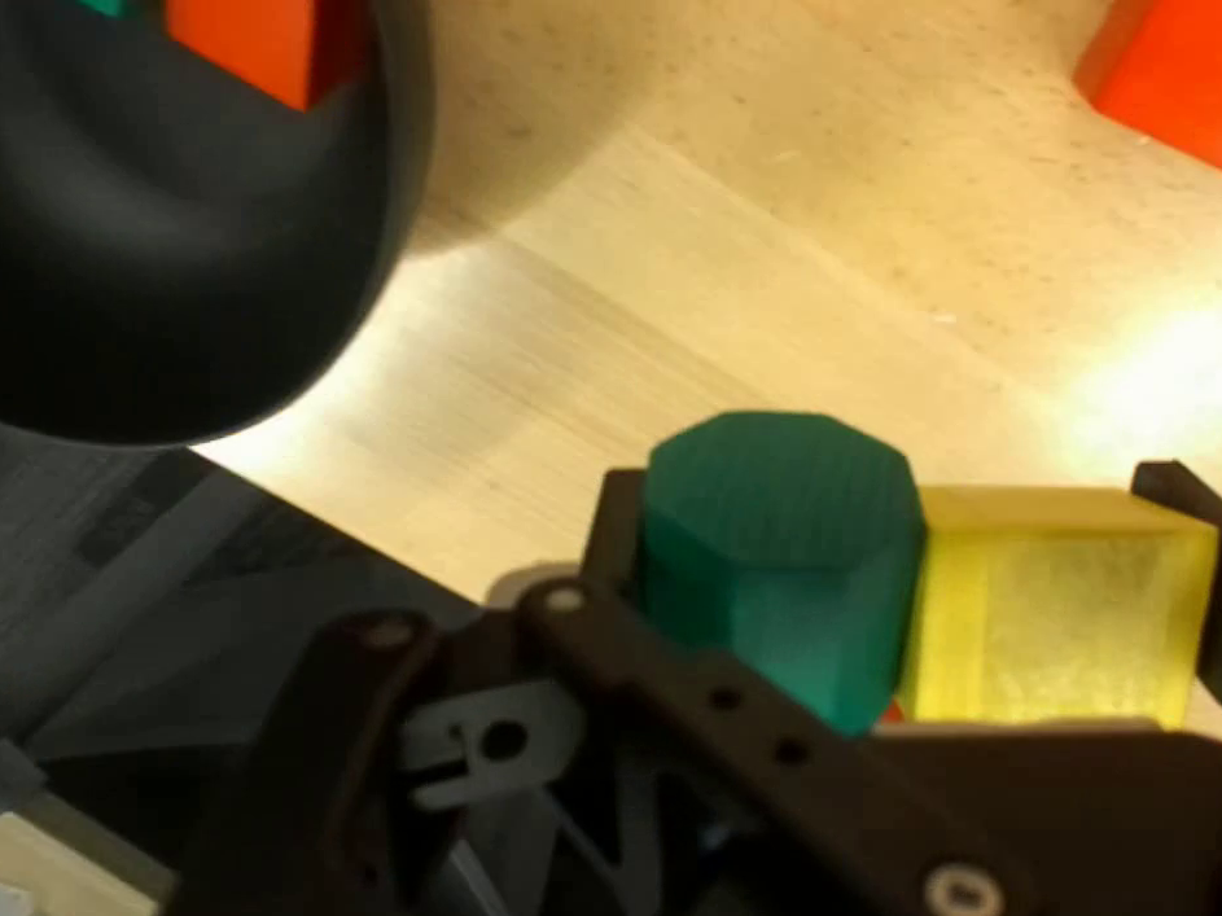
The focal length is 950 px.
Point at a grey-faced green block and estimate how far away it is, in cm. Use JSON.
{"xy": [782, 513], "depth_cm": 13.4}
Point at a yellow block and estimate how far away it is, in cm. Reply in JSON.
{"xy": [1064, 578], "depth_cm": 13.4}
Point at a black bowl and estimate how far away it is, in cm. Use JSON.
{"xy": [165, 222], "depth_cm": 26.0}
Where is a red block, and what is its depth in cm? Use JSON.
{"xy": [1201, 69], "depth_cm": 19.6}
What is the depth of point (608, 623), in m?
0.108
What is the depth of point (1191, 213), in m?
0.233
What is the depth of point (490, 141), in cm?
25.4
